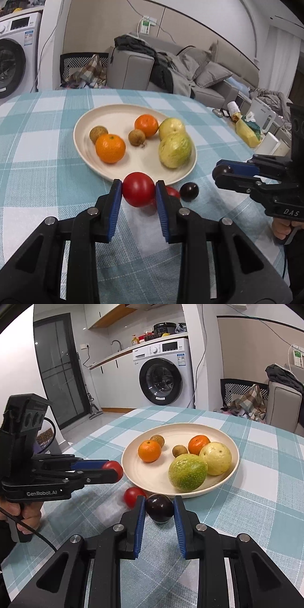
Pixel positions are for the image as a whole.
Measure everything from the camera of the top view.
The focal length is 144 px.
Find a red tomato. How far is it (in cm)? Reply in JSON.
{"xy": [138, 193], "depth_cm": 11.3}
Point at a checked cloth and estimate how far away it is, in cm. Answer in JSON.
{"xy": [25, 152], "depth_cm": 17.2}
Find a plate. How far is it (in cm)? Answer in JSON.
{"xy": [142, 163], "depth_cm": 20.8}
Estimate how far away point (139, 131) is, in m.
0.22
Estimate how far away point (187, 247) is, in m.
0.05
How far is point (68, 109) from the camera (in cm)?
28.4
